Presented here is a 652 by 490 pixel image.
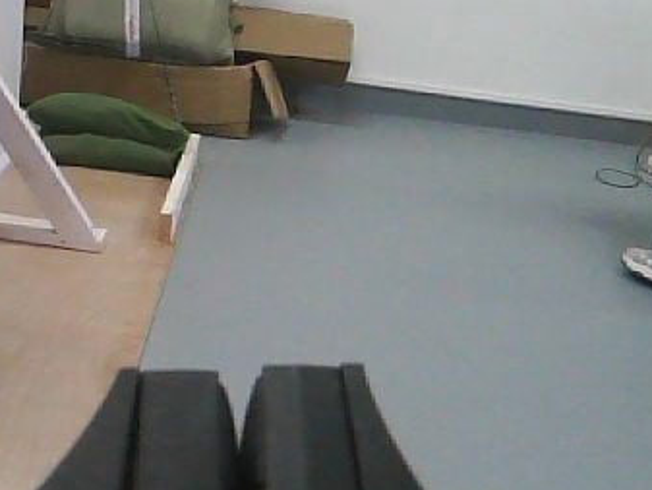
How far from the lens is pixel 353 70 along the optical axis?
12.253 feet

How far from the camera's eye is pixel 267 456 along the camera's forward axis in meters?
0.109

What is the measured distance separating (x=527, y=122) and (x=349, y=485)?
3.837m

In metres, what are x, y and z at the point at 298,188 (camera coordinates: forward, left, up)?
(2.898, 0.081, 0.170)

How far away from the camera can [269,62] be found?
3394 mm

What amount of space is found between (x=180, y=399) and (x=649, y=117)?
3.944m

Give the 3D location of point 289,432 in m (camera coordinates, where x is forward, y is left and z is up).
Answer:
(0.114, 0.004, -0.022)

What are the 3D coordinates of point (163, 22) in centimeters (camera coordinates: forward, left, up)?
(304.9, 52.7, 72.5)

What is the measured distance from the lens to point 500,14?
364.8 cm

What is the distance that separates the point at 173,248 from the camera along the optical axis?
2.345m

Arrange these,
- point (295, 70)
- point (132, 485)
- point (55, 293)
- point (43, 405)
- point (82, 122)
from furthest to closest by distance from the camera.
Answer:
1. point (295, 70)
2. point (82, 122)
3. point (55, 293)
4. point (43, 405)
5. point (132, 485)

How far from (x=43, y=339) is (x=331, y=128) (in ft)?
6.078

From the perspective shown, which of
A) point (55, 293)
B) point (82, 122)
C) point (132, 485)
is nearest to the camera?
point (132, 485)

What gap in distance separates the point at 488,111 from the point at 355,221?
130.7 cm

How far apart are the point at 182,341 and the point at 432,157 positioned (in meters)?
1.619

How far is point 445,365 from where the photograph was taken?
6.771ft

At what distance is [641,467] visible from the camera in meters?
1.844

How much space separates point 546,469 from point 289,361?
1.700 feet

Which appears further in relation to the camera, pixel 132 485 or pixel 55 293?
pixel 55 293

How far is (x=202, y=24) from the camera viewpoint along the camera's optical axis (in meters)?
3.081

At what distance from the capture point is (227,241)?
97.23 inches

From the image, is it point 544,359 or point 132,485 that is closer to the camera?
point 132,485
